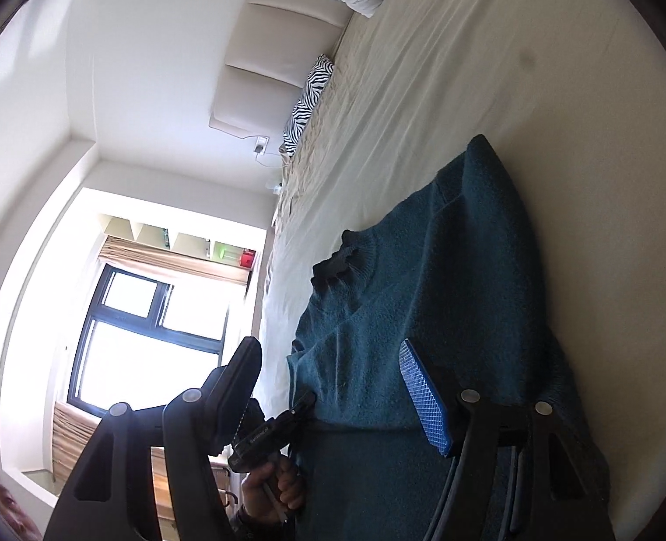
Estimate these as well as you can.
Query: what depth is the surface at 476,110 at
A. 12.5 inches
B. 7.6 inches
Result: B
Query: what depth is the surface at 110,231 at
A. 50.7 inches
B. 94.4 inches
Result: B
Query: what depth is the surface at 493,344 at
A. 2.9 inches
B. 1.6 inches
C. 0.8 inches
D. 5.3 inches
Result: D
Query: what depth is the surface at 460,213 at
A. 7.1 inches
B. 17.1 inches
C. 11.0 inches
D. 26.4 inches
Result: A
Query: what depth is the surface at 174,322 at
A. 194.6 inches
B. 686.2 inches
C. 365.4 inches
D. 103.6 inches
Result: D
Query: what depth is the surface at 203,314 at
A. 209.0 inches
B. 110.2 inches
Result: B
